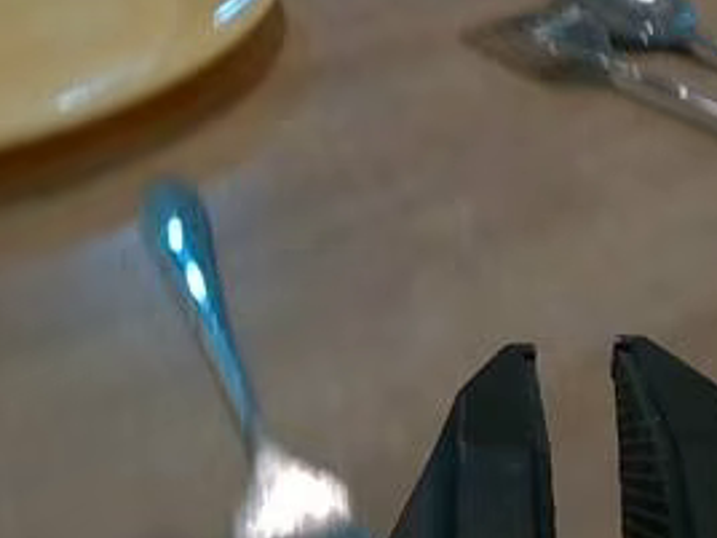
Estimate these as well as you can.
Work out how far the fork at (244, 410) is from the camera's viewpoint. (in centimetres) I'd say 23.8 centimetres.
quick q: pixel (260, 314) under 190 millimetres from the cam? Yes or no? No
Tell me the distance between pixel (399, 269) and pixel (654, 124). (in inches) 3.8 inches
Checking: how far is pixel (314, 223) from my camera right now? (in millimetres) 292 millimetres or so.
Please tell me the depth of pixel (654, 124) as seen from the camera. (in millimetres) Roughly 311 millimetres.
